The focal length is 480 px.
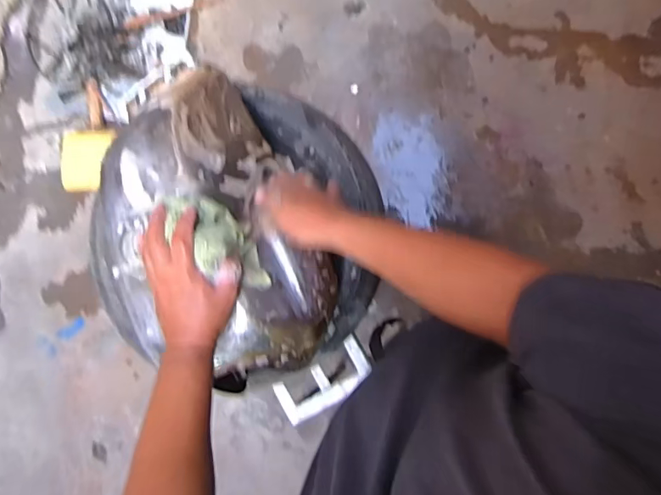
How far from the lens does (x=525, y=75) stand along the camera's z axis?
4.939ft

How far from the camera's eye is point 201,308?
0.537m

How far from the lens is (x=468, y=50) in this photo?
152.9 centimetres

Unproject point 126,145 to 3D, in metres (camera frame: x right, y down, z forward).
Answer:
(-0.278, -0.140, 0.656)

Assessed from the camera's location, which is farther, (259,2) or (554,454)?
(259,2)

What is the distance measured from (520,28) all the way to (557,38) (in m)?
0.119

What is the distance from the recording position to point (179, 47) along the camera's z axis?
1722 millimetres

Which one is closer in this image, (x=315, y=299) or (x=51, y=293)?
(x=315, y=299)

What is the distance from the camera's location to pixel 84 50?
5.803 feet

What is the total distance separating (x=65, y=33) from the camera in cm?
177.7

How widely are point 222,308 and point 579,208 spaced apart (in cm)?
128.0

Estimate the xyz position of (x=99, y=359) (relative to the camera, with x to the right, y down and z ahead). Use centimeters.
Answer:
(-85.7, 41.8, 178.5)

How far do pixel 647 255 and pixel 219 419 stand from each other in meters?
1.457

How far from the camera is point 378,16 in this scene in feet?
5.194

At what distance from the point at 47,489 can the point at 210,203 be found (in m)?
1.798

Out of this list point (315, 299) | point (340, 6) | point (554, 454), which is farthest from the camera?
point (340, 6)

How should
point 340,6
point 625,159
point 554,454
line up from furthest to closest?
1. point 340,6
2. point 625,159
3. point 554,454

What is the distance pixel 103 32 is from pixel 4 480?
1.705 meters

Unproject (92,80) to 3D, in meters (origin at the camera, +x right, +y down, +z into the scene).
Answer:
(-0.862, -0.603, 1.739)

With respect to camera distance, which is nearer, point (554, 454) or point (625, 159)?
point (554, 454)

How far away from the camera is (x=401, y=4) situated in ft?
5.144

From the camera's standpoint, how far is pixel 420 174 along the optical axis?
1.546 meters

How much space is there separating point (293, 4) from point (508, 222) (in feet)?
3.412
